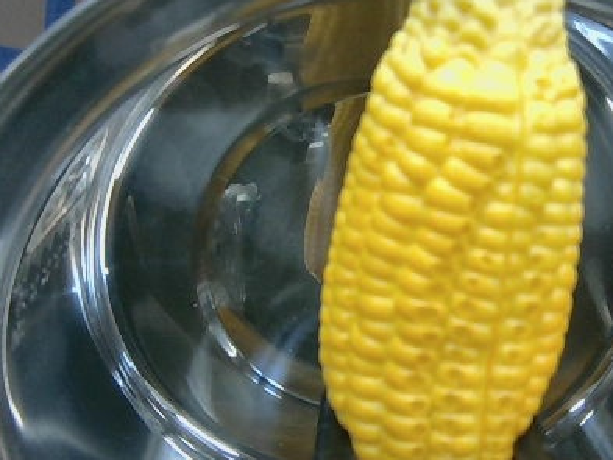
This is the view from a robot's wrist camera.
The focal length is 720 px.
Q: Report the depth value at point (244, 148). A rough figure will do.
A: About 9 inches.
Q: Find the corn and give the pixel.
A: (464, 250)
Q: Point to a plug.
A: No plug in view.
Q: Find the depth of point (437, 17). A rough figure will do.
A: About 4 inches.
